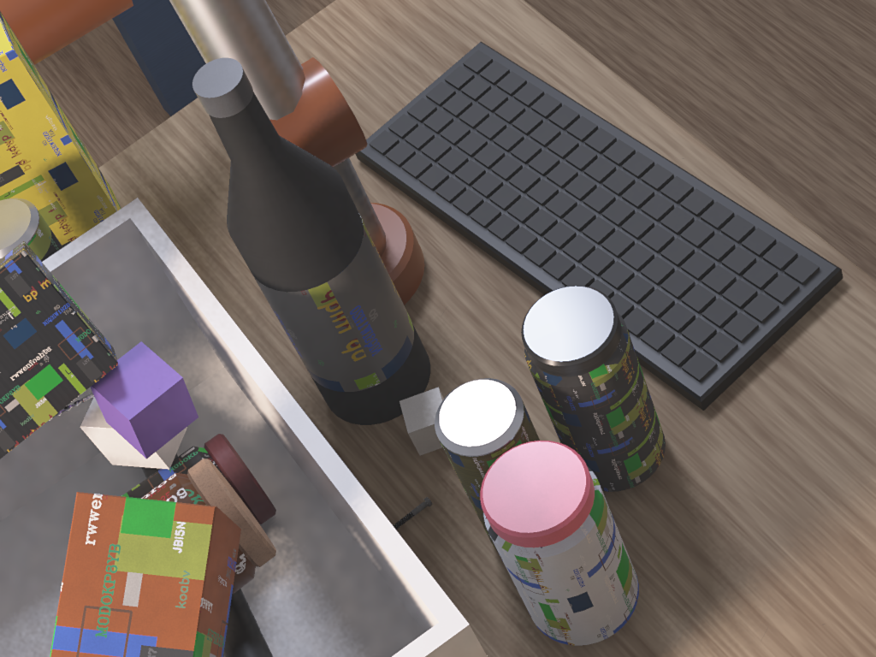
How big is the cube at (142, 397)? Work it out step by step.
Physical size ≈ 5.5 cm
Edges: (114, 368), (177, 433)
Size in the image = √((177 − 114)² + (433 − 368)²) = 91 px
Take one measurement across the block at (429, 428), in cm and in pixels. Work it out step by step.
Physical size ≈ 3.7 cm
Edges: (418, 394), (437, 449)
Size in the image = √((437 − 418)² + (449 − 394)²) = 58 px
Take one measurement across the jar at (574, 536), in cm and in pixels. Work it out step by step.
Physical size ≈ 6.6 cm
Edges: (506, 566), (613, 519)
Size in the image = √((613 − 506)² + (566 − 519)²) = 117 px
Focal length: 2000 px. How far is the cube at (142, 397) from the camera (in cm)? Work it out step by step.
Depth = focal length × physical size ÷ size in the image = 2000 × 5.5 ÷ 91 = 120.9 cm
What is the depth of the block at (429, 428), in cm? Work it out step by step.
Depth = focal length × physical size ÷ size in the image = 2000 × 3.7 ÷ 58 = 127.6 cm
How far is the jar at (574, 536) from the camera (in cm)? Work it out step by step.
Depth = focal length × physical size ÷ size in the image = 2000 × 6.6 ÷ 117 = 112.8 cm
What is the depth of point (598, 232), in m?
1.35
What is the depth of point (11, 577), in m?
1.33
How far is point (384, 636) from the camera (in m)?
1.23
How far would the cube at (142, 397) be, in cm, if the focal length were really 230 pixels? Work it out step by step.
Depth = focal length × physical size ÷ size in the image = 230 × 5.5 ÷ 91 = 13.9 cm
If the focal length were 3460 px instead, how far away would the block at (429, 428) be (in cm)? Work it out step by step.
Depth = focal length × physical size ÷ size in the image = 3460 × 3.7 ÷ 58 = 220.7 cm
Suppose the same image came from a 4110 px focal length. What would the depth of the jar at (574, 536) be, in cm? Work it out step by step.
Depth = focal length × physical size ÷ size in the image = 4110 × 6.6 ÷ 117 = 231.8 cm
